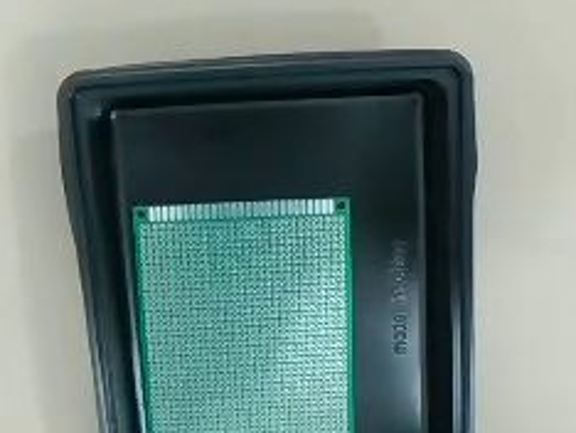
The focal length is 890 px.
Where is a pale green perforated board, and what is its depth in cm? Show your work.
Location: (244, 284)
Opposite edges: (145, 357), (351, 348)
Span in pixels = sqrt((351 - 145)^2 + (357 - 348)^2) = 206 px
True span ≈ 7.8 cm
Depth = focal length * true span / span in pixels = 890 * 7.8 / 206 = 33.7 cm
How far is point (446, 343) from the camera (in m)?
0.311
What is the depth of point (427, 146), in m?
0.307
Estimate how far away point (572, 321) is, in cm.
33.9
